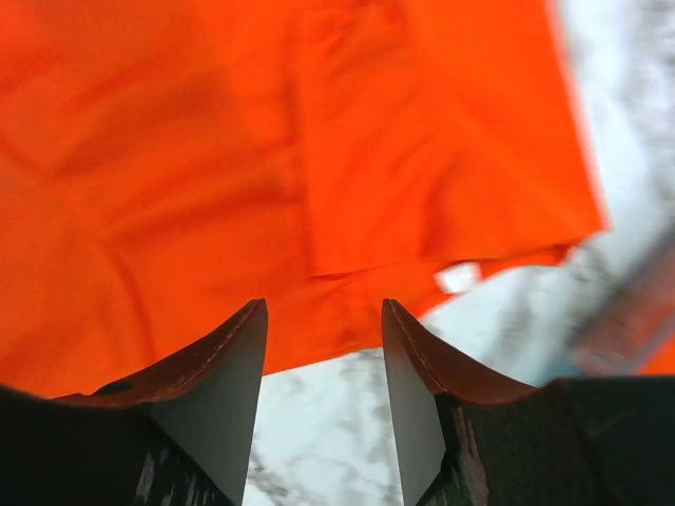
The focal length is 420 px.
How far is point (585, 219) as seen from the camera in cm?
29.2

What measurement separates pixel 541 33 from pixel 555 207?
11.3cm

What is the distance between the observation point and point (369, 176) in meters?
0.26

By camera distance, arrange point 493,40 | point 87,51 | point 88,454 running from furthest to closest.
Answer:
point 493,40 > point 87,51 > point 88,454

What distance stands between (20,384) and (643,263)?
0.44 meters

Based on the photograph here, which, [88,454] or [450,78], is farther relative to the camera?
[450,78]

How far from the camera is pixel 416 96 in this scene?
24.8 centimetres

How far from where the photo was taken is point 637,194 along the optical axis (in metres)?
0.31

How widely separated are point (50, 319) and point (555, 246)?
32.8 cm

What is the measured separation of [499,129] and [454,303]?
0.12 meters

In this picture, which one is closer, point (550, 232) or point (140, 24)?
point (140, 24)

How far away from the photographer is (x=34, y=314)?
233 millimetres

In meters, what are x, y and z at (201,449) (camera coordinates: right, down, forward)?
(-0.027, 0.038, 0.080)

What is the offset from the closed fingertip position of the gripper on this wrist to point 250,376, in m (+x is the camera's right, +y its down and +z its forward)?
(-0.020, 0.016, -0.029)

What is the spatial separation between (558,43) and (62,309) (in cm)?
35.0

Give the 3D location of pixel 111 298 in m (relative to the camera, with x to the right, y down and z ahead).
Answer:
(-0.135, 0.026, 0.241)

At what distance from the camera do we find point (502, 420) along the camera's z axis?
0.144 ft

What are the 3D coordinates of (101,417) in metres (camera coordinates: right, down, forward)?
(-0.028, 0.019, 0.047)

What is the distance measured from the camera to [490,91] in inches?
10.22

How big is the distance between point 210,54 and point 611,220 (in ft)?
0.99

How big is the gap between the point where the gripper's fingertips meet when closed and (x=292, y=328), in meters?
0.13

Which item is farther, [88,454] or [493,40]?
[493,40]

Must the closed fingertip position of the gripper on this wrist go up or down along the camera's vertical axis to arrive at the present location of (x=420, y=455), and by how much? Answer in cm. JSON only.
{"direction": "down", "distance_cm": 2.0}

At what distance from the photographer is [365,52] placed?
0.24m

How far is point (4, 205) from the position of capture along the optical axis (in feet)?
0.71

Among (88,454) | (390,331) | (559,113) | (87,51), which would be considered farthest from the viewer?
(559,113)

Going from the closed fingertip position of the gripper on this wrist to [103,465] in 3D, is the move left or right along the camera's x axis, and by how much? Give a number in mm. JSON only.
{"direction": "left", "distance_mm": 25}
